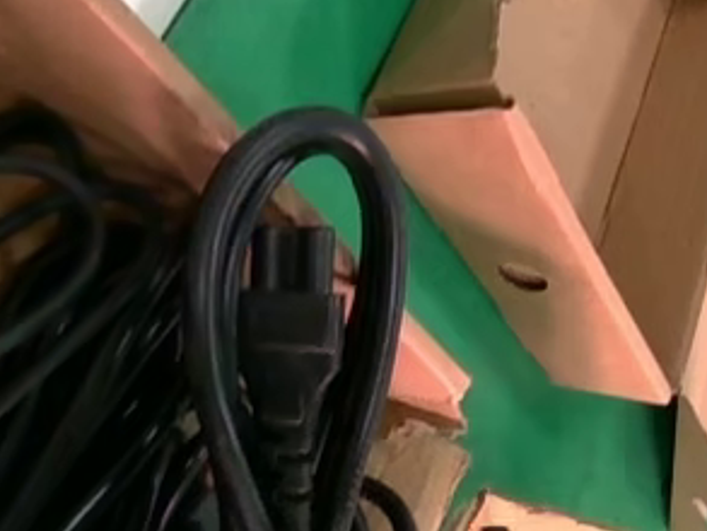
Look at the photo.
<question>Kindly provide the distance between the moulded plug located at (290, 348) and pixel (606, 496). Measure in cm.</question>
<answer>31.7cm</answer>
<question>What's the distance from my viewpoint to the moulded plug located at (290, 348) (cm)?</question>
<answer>19.8cm</answer>
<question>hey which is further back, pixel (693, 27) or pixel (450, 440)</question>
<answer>pixel (693, 27)</answer>
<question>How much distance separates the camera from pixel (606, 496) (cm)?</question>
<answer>46.9cm</answer>
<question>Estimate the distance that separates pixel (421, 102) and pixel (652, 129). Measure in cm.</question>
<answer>22.8cm</answer>
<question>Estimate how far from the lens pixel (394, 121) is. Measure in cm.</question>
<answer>30.8cm</answer>
